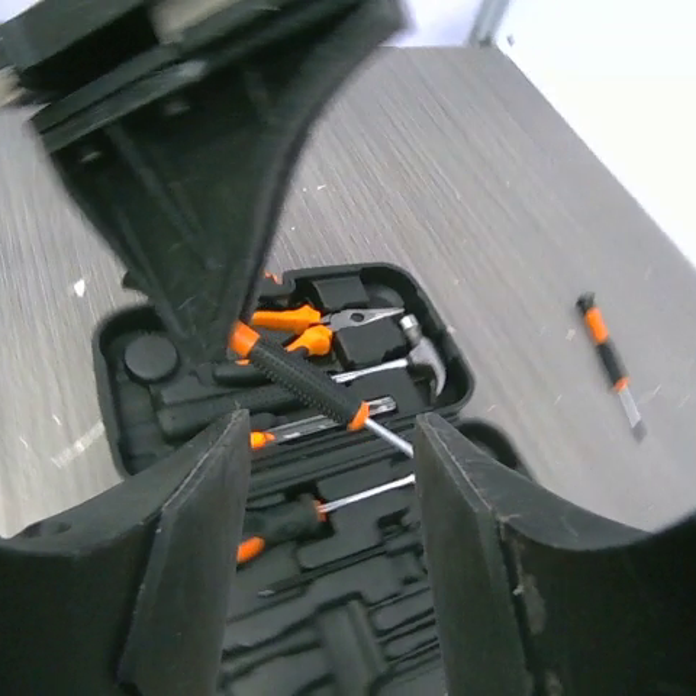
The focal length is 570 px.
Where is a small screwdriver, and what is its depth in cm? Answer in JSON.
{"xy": [615, 370], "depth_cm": 48.7}
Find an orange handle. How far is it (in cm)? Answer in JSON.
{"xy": [290, 319], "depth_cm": 42.7}
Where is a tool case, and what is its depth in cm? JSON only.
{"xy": [332, 609], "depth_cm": 32.1}
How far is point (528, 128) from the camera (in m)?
0.696
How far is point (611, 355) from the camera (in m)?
0.495
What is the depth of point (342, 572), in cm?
33.2
